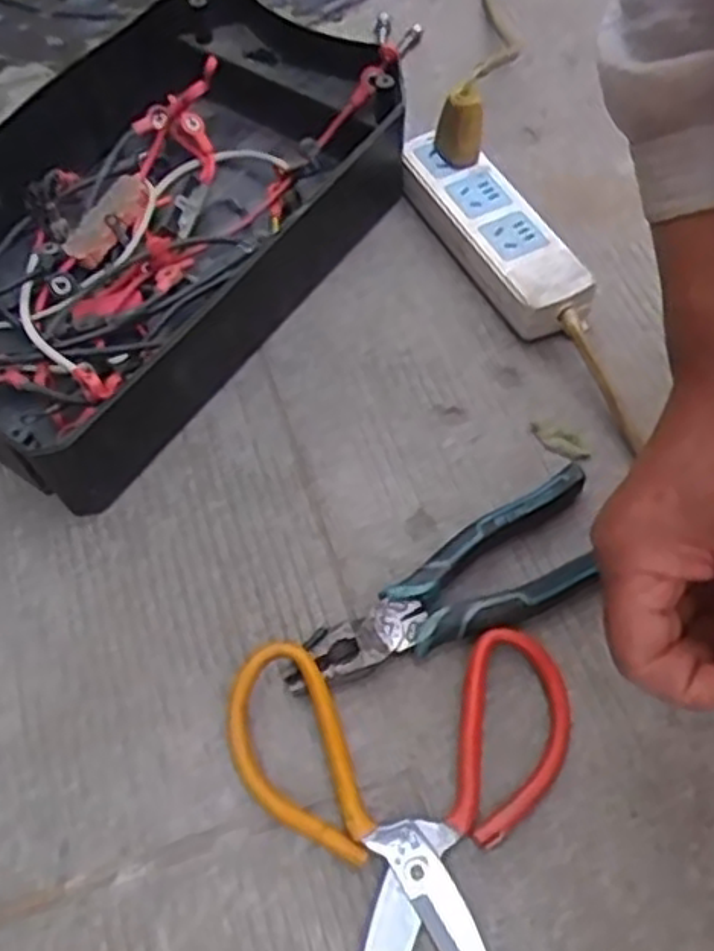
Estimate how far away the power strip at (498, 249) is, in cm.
59.3
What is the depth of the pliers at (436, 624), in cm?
46.9
